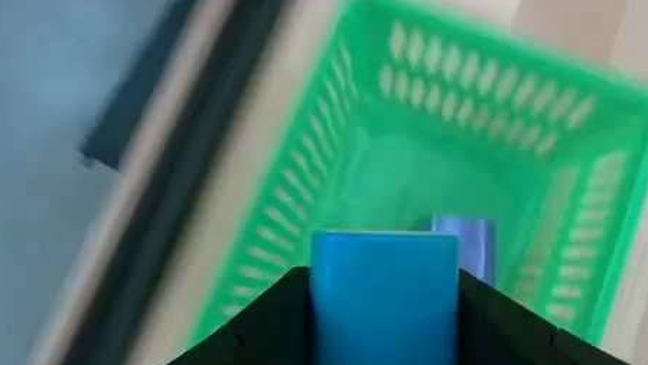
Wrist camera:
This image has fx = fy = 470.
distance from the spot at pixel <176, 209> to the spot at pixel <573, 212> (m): 0.153
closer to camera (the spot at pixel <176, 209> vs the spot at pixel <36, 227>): spot at pixel <176, 209>
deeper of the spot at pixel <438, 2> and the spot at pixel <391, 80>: spot at pixel <438, 2>
